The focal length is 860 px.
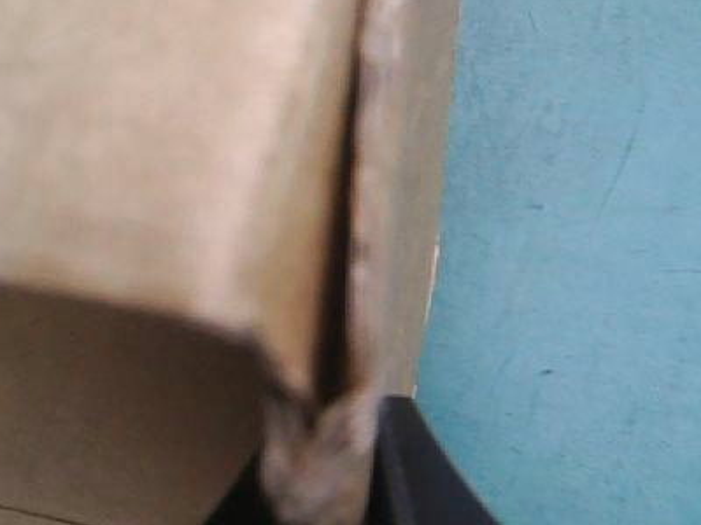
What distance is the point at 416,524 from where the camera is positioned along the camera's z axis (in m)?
0.087

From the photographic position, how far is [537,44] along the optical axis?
0.986 feet

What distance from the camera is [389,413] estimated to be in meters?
0.111

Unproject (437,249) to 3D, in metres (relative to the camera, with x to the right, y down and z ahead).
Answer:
(0.029, -0.004, 0.287)

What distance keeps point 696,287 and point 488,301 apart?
0.069m

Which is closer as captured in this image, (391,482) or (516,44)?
(391,482)

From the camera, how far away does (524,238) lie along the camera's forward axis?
0.963 ft

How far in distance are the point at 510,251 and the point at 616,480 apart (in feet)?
0.266

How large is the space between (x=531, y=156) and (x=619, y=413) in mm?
90

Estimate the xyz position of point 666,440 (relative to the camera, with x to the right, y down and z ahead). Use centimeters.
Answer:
(10.3, 5.8, 28.7)

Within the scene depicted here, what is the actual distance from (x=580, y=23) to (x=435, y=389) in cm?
13.6

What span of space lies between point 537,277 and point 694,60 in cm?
9.3

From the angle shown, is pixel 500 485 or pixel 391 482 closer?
pixel 391 482

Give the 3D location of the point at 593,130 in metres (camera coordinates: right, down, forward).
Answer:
(0.083, -0.045, 0.297)

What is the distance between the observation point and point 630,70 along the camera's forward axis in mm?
299

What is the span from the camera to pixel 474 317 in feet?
0.954

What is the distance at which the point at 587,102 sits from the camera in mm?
298

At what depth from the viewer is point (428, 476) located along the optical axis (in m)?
0.098

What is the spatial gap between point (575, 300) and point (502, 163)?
5.2cm

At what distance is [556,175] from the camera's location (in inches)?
11.64
